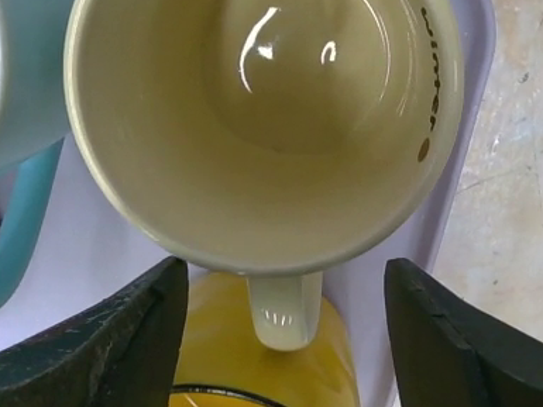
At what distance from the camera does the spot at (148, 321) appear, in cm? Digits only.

11.3

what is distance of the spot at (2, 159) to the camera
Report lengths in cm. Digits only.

12.6

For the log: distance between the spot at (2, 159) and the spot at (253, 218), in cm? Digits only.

5.9

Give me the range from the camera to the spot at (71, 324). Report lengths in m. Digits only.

0.099

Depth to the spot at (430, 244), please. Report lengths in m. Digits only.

0.214

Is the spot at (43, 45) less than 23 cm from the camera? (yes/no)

yes

